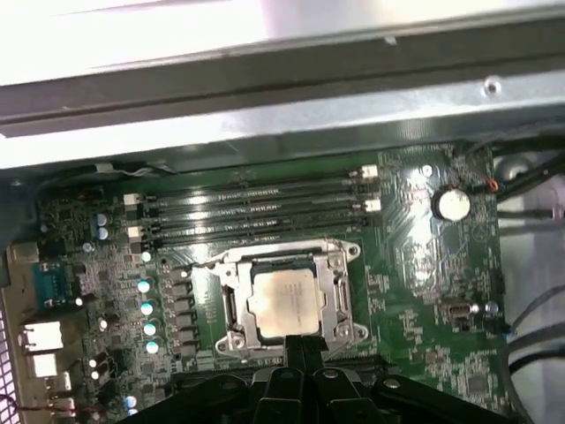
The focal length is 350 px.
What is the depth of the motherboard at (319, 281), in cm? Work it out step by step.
True span ≈ 30.9 cm
Edge pixels: (35, 289), (501, 277)
Apparent span = √((501 - 35)² + (289 - 277)²) = 466 px
Distance from the camera = focal length × true span / apparent span = 350 × 30.9 / 466 = 23.2 cm
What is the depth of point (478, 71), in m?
0.078
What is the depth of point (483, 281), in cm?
23.3
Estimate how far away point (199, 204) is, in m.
0.233
